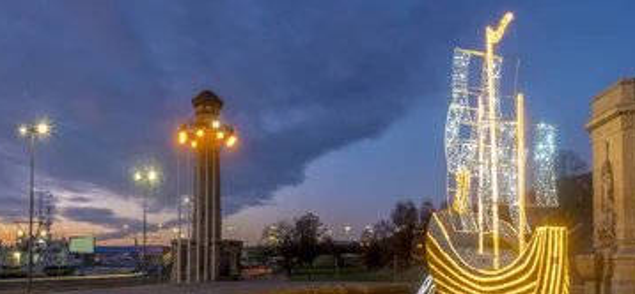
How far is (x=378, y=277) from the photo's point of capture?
5275cm

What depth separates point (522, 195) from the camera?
1512 centimetres

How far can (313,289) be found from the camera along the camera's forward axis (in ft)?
80.7

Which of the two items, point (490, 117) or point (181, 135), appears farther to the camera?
point (181, 135)

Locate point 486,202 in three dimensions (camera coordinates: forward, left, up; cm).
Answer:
(1858, -488, -161)

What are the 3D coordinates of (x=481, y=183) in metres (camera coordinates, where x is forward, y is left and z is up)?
(17.99, -4.57, -1.01)

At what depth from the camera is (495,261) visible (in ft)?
53.2

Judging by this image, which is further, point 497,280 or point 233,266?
point 233,266

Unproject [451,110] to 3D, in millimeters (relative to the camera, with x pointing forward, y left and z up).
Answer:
(19001, -3916, 1058)

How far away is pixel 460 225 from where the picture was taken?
18658 millimetres

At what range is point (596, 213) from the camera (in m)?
22.4

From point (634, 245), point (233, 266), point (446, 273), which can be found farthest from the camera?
point (233, 266)

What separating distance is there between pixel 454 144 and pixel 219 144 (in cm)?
2299

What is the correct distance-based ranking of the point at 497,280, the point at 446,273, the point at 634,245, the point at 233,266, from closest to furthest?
the point at 497,280 < the point at 446,273 < the point at 634,245 < the point at 233,266

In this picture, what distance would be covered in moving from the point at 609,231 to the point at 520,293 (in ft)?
33.1

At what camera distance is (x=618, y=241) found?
69.1 ft

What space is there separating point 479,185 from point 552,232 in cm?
563

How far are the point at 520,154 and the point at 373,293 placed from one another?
13.4m

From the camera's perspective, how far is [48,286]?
1862 inches

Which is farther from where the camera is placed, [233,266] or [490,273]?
[233,266]

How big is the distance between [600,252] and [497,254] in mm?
7286

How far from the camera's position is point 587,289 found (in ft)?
72.2

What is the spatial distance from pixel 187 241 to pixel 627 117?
1032 inches
